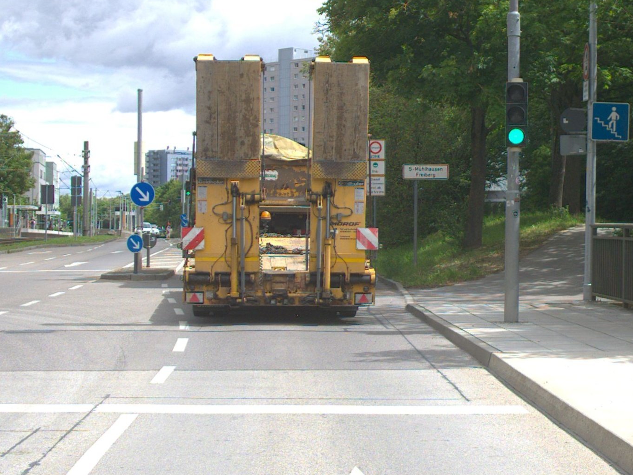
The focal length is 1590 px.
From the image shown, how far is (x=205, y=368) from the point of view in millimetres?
15691

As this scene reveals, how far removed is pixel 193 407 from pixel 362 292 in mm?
8053

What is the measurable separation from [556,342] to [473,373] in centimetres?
215

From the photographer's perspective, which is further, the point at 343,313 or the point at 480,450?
the point at 343,313

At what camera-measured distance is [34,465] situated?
9.78 m

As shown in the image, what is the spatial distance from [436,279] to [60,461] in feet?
75.0

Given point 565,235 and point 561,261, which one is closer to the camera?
point 561,261

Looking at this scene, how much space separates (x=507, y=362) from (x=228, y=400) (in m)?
3.37

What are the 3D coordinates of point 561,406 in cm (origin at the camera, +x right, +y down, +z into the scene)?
(187, 128, 1213)

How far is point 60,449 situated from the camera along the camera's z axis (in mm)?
10411

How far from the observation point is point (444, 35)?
3431cm

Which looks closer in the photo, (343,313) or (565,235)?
(343,313)

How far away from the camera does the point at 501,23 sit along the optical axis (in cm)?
3258

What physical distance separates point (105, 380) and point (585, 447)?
555 cm

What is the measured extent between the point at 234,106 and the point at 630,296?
6.64m

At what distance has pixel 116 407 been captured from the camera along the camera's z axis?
12730 millimetres

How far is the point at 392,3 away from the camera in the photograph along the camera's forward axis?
33.7m

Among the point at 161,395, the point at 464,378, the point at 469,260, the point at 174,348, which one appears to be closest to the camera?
the point at 161,395

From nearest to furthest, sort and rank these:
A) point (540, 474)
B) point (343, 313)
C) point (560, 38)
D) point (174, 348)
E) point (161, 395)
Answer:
1. point (540, 474)
2. point (161, 395)
3. point (174, 348)
4. point (343, 313)
5. point (560, 38)

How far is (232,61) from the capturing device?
2016cm

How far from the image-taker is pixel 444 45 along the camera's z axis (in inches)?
1352

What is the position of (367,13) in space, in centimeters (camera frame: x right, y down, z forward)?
(111, -479, 3432)

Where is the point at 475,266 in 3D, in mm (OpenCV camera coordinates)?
(3450, 623, 34455)
